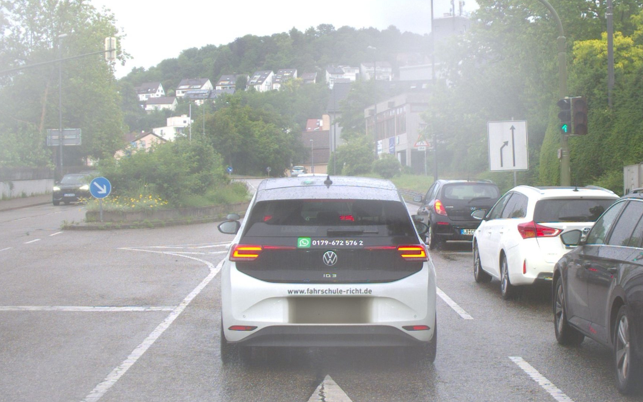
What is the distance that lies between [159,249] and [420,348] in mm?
16813

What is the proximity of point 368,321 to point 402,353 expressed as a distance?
13.8 inches

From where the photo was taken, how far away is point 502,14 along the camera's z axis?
59.1m

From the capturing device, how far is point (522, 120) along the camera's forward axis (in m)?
40.8

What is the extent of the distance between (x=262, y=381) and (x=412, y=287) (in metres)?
1.35

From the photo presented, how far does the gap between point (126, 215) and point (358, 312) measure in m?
26.8

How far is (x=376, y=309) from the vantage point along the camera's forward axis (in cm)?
970

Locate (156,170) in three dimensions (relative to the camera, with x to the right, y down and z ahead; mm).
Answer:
(-4915, -915, 38186)

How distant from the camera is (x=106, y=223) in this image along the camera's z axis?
114ft

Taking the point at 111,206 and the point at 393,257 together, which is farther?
the point at 111,206

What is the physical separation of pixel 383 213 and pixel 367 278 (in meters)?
0.59

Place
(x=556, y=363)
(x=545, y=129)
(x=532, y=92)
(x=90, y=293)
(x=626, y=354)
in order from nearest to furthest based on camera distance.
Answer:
1. (x=626, y=354)
2. (x=556, y=363)
3. (x=90, y=293)
4. (x=545, y=129)
5. (x=532, y=92)

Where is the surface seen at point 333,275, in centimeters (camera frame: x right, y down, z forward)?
(9, 55, 970)

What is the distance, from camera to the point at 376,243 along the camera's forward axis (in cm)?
986

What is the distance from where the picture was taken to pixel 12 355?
36.6 ft

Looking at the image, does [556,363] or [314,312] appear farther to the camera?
[556,363]

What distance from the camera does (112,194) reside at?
3569 centimetres

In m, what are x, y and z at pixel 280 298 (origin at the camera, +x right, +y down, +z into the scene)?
(-0.31, 0.73, 9.74)

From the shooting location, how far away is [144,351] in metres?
11.5

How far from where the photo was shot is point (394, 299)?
971cm

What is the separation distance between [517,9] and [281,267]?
49.8 metres

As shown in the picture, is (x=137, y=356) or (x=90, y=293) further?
(x=90, y=293)

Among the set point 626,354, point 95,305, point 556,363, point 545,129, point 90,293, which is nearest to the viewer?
point 626,354
